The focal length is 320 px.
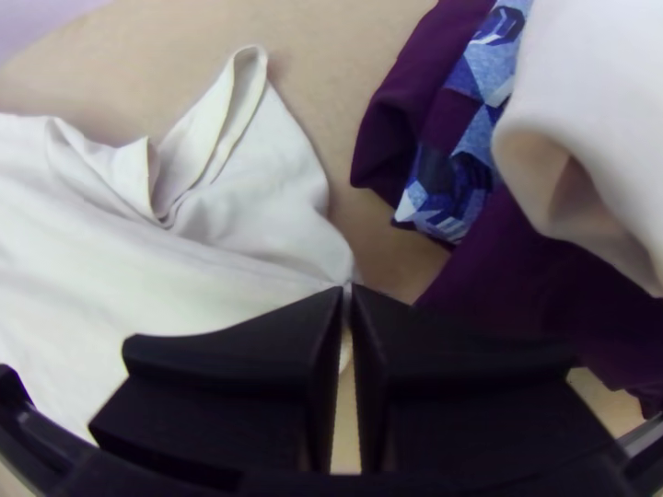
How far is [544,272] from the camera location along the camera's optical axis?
7.9 cm

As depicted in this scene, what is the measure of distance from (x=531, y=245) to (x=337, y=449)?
14.0 centimetres

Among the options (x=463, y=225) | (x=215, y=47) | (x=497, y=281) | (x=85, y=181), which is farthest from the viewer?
(x=215, y=47)

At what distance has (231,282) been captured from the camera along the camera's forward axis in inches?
5.42

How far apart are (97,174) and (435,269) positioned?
19.3 cm

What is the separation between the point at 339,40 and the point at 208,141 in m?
0.105

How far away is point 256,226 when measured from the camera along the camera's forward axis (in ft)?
0.480

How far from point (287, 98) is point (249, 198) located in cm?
6.4

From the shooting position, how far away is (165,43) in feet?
0.541

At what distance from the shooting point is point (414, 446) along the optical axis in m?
0.033

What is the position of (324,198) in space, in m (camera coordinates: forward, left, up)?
(0.149, 0.003, 0.024)

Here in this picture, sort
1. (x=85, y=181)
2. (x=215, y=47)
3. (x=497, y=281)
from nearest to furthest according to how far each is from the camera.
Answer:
1. (x=497, y=281)
2. (x=85, y=181)
3. (x=215, y=47)

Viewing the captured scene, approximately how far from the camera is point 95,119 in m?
0.157

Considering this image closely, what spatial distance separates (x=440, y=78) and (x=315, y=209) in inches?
3.17

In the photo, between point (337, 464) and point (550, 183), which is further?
point (337, 464)

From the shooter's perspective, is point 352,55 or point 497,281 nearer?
point 497,281

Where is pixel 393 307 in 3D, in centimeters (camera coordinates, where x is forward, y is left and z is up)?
(7.7, -1.5, -1.5)

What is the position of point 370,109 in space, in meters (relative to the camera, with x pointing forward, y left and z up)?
(0.115, -0.015, 0.055)

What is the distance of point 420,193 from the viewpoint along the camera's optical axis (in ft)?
0.348

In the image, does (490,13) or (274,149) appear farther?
(274,149)

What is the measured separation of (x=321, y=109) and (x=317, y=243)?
7.8 centimetres

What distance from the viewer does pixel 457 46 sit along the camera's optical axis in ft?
0.351

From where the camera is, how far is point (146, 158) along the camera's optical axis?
13.4cm
